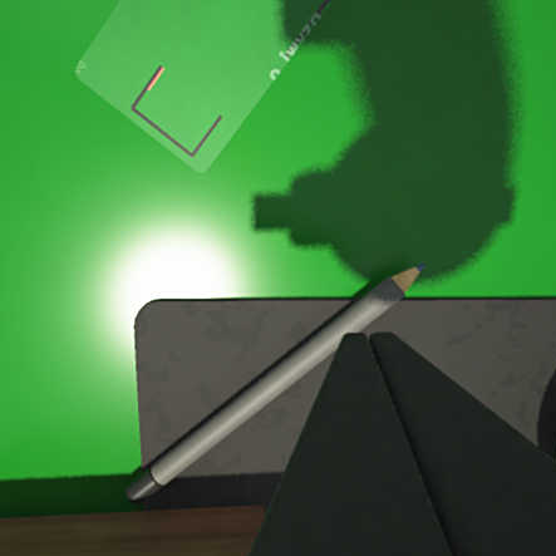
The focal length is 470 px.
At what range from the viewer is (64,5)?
0.151 meters

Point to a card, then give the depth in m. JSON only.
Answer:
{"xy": [212, 30], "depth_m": 0.155}

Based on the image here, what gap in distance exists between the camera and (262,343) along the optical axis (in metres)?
0.179

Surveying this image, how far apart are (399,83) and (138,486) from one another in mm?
177

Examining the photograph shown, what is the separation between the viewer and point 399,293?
0.169m

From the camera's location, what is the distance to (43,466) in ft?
0.616

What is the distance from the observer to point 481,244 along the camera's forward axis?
0.180 metres

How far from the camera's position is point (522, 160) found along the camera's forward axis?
174mm

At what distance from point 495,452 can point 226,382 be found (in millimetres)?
122

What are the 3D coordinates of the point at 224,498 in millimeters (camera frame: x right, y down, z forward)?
(-22, 92, 194)

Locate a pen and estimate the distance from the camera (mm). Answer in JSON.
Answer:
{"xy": [271, 384], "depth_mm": 174}

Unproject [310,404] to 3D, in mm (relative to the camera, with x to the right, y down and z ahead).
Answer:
(13, 50, 187)

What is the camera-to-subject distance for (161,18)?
0.502ft

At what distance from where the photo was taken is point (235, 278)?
0.176m
